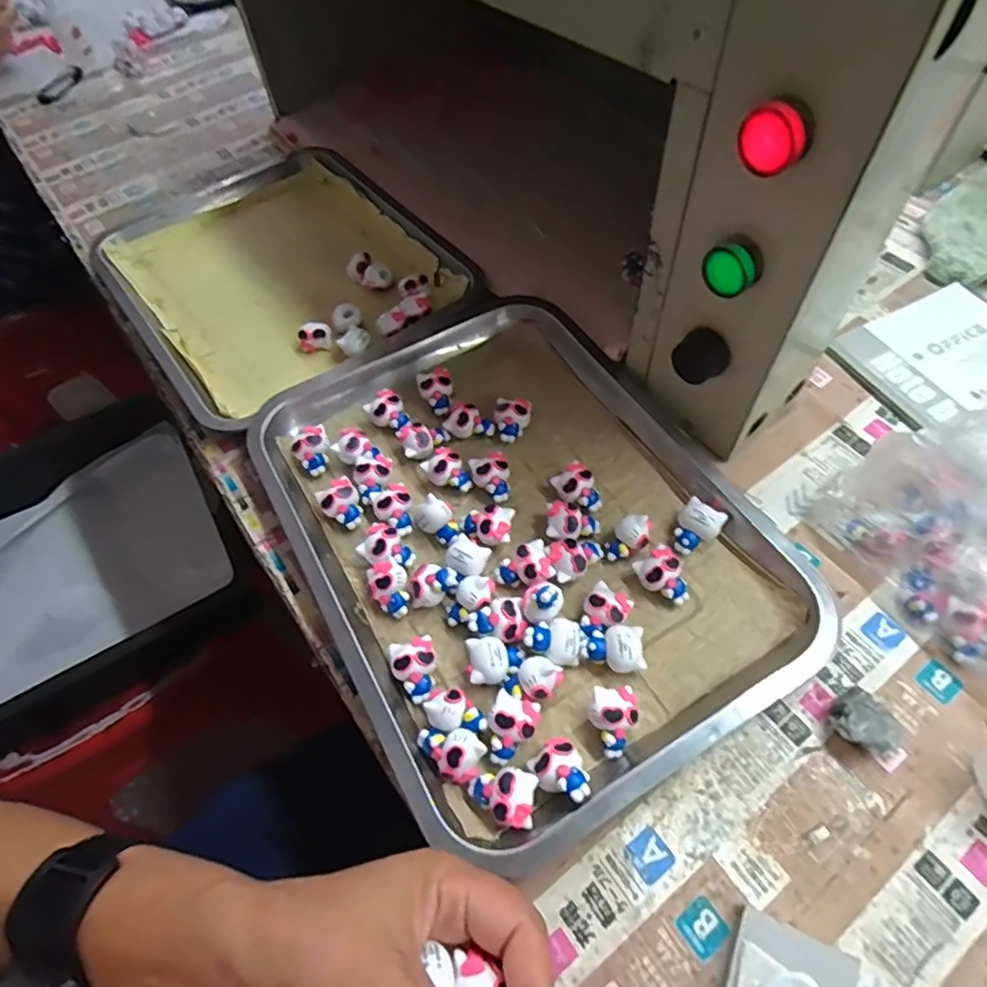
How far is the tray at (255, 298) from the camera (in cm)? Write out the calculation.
Edges: (163, 375), (442, 236)
Real size: about 29.9 cm
Apparent size = sqrt((442 - 163)^2 + (375 - 236)^2) = 312 px
Focal length: about 610 px
Depth = focal length * real size / apparent size = 610 * 29.9 / 312 = 58.5 cm
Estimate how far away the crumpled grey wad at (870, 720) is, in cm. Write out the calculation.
Edges: (838, 696), (898, 748)
Real size: about 4.2 cm
Apparent size = sqrt((898 - 838)^2 + (748 - 696)^2) = 79 px
Depth = focal length * real size / apparent size = 610 * 4.2 / 79 = 32.4 cm
